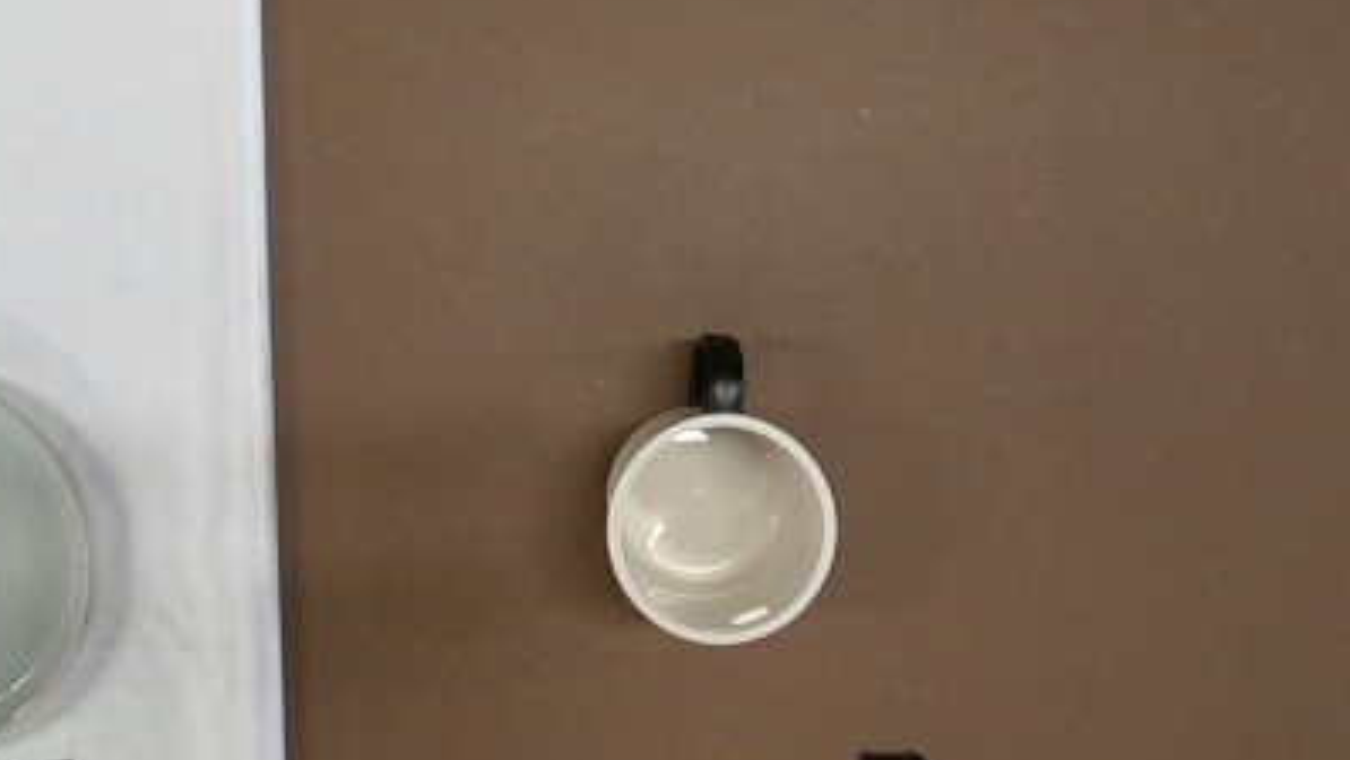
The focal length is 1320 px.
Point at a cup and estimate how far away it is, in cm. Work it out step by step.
Position in the image: (720, 500)
Edges: (650, 421), (783, 622)
Size in the image = √((783 − 650)² + (622 − 421)²) = 241 px
True size ≈ 10.3 cm
Depth = focal length × true size / size in the image = 1320 × 10.3 / 241 = 56.4 cm
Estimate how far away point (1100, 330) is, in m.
0.625
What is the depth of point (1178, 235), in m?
0.625
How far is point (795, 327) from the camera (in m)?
0.626
